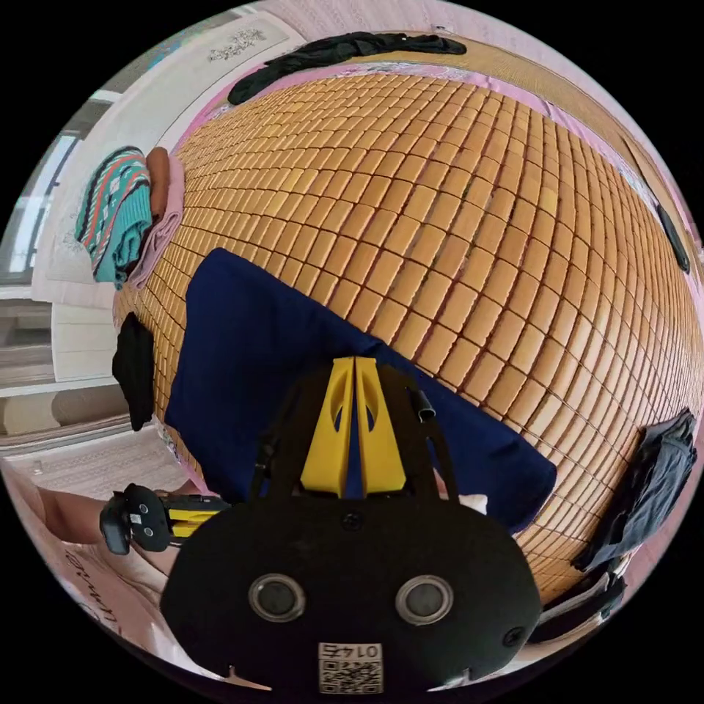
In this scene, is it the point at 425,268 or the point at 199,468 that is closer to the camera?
the point at 425,268

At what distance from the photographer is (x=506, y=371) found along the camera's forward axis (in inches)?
5.58

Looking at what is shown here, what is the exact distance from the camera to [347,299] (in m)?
0.182

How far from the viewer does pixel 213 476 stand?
0.245m

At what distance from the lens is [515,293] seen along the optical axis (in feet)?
0.444

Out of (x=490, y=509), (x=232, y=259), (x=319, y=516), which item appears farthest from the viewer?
(x=232, y=259)

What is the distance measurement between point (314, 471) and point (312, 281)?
6.92 inches

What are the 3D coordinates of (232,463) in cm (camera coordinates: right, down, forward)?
(-16.5, 14.3, 22.9)

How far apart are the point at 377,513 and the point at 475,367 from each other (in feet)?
0.478

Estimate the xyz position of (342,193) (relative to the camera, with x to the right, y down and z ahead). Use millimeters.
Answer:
(-12, -177, 177)

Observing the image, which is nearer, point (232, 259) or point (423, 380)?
point (423, 380)

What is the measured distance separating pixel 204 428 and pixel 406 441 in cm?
30.0

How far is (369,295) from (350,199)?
0.111 m

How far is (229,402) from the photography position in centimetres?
22.0

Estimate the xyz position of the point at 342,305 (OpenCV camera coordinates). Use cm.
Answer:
(-1.0, -4.9, 18.4)

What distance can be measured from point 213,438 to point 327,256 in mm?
278

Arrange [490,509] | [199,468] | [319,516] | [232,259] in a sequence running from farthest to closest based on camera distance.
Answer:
[199,468], [232,259], [490,509], [319,516]

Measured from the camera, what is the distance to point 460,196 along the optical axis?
0.462ft

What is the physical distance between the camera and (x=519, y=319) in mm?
136

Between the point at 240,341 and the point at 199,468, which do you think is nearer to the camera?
the point at 240,341

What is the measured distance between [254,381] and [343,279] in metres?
0.141

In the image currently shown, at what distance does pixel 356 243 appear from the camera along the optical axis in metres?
0.177

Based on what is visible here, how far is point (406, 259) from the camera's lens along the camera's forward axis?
164 millimetres
